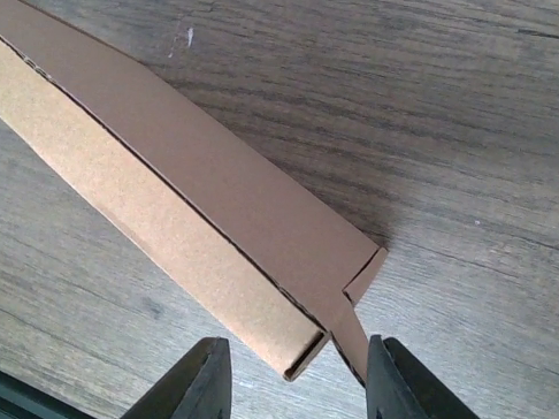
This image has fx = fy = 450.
The box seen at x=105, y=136 lies to the gripper's left.
For the fingers to point right at the box, the wrist-cam view says move up.
The z-distance from the camera to the box is 14 centimetres.
